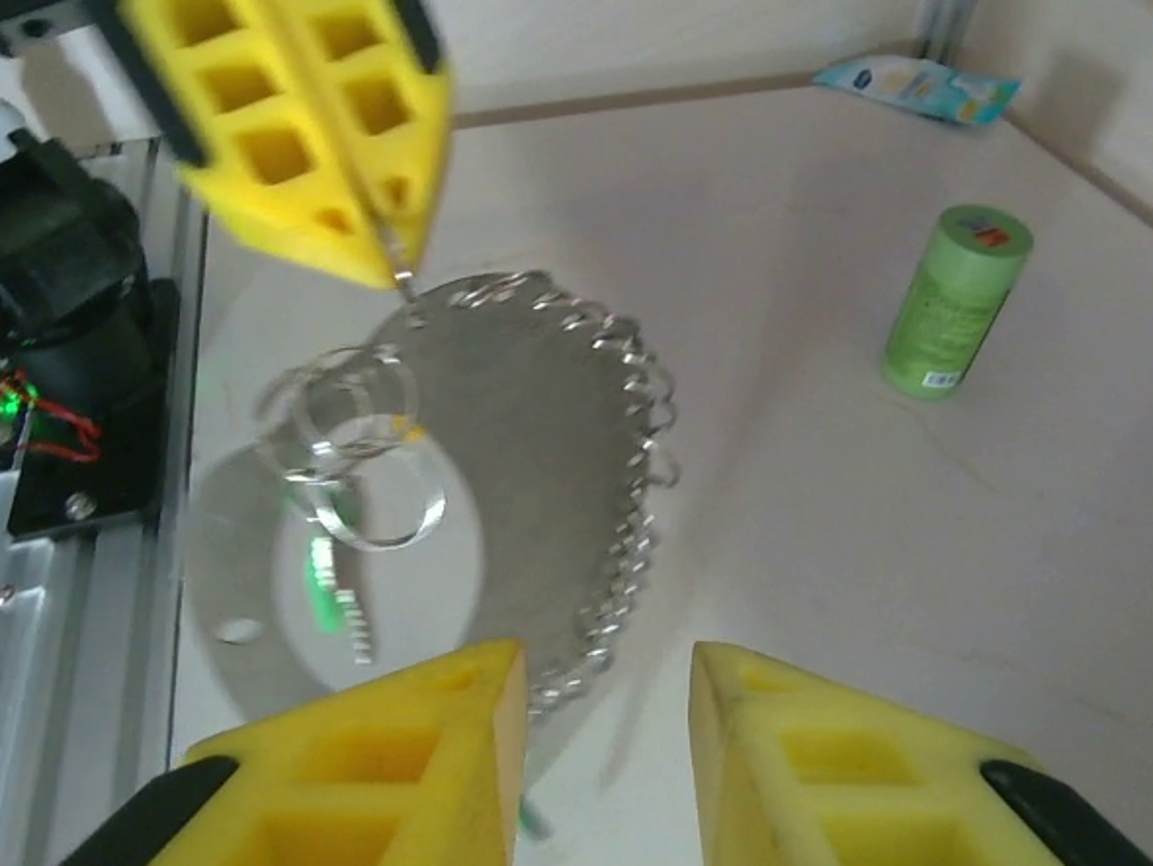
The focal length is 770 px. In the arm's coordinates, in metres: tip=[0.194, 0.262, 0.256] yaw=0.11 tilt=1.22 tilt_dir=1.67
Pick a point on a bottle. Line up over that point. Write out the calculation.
Bottle: pixel (956, 300)
Spot straight below the gripper: below the image
Gap right in the image: about 0.190 m
Gap up in the image: about 0.282 m
Image right, in the arm's axes = (cos(yaw), sin(yaw)) = (cos(0.11), sin(0.11)) = (0.994, 0.110)
Image up, in the arm's axes = (-sin(yaw), cos(yaw)) = (-0.110, 0.994)
Move = gap right * image right + gap up * image up = 0.190 * (0.994, 0.110) + 0.282 * (-0.110, 0.994) = (0.158, 0.301) m
Target = tip + move = (0.194, 0.262) + (0.158, 0.301) = (0.352, 0.563) m
Distance to move = sqrt(0.158^2 + 0.301^2) = 0.340 m
Lined up before moving (within 0.02 m)? 0.340 >= 0.02, so no
